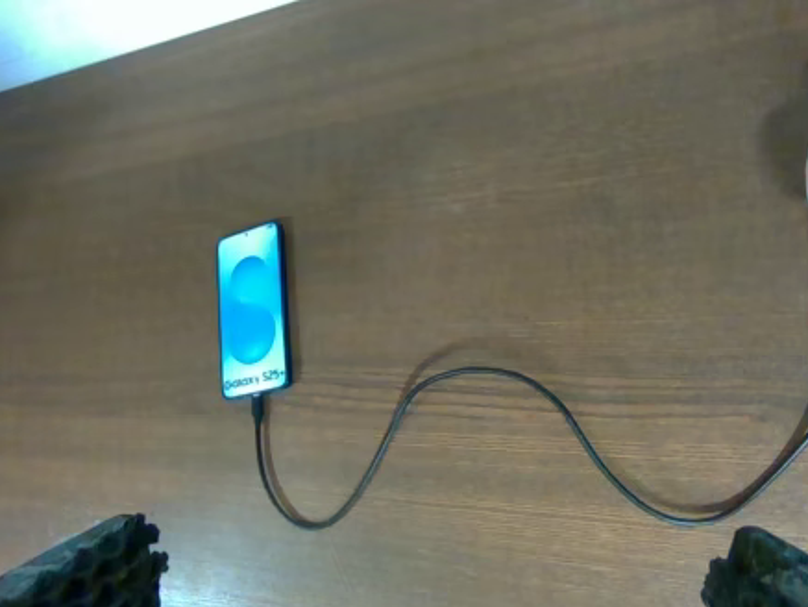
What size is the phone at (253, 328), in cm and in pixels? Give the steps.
Real size ≈ 15.6 cm
Edges: (249, 231), (257, 393)
Size in the image = √((257 − 249)² + (393 − 231)²) = 162 px
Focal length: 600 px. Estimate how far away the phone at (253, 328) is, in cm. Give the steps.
Depth = focal length × real size / size in the image = 600 × 15.6 / 162 = 57.8 cm
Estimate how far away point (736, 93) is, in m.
0.433
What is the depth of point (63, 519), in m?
0.608
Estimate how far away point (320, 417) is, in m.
0.514
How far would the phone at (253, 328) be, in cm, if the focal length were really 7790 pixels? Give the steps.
Depth = focal length × real size / size in the image = 7790 × 15.6 / 162 = 750.1 cm
